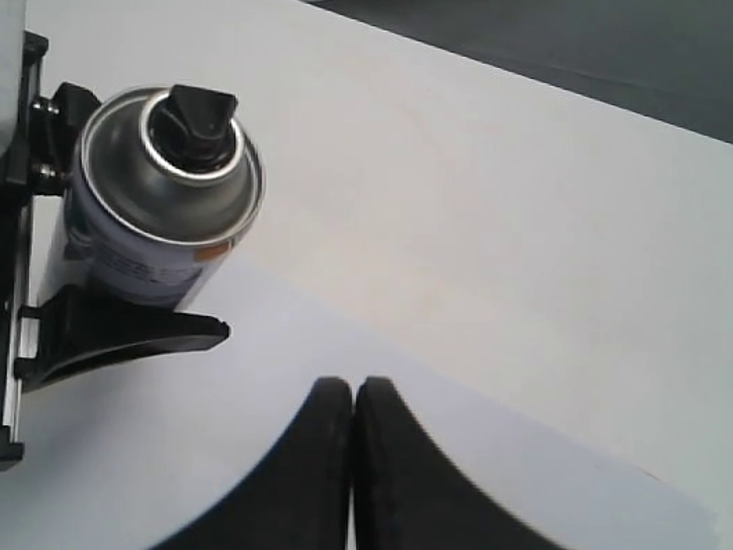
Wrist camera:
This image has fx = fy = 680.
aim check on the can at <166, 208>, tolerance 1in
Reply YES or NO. NO.
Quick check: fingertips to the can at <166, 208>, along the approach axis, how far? 97mm.
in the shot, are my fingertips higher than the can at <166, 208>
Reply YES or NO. NO.
